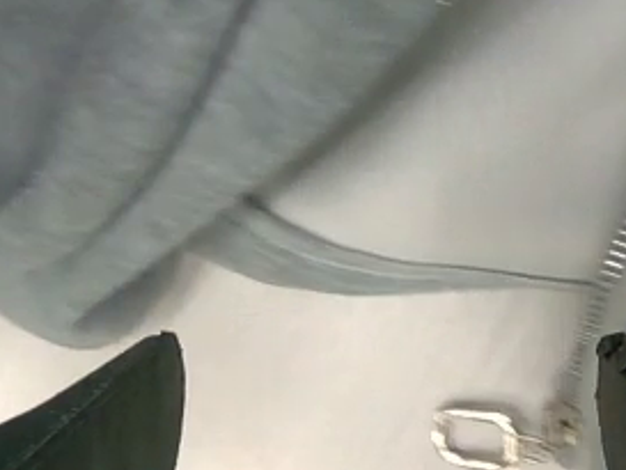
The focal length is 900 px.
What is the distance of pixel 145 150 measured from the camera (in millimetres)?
218

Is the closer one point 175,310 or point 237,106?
point 237,106

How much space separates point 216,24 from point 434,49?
0.049m

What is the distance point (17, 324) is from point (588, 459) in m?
0.169

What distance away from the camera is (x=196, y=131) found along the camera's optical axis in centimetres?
21.4

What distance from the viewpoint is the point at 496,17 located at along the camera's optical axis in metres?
0.196

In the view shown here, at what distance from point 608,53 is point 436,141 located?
0.045 metres

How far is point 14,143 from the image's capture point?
26.6 centimetres

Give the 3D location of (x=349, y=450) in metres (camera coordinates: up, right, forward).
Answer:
(-0.061, 0.011, 0.253)

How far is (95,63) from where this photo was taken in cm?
22.9

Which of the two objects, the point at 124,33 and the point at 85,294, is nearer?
the point at 124,33

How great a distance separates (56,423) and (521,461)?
156 millimetres

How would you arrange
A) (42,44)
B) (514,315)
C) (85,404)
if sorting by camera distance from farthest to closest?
1. (42,44)
2. (514,315)
3. (85,404)

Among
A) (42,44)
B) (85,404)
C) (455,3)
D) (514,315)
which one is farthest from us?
(42,44)

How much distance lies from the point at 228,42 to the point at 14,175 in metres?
0.088

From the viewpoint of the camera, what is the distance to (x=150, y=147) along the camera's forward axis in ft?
0.715

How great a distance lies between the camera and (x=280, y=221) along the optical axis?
0.227m

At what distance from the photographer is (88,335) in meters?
0.259

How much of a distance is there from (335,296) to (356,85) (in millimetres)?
70

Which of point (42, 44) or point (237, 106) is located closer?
point (237, 106)

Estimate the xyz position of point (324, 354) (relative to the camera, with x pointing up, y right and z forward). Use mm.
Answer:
(-33, 4, 249)

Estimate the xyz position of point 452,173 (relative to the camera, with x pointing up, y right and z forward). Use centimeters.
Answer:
(1.5, 3.4, 21.8)

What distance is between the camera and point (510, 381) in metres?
0.228
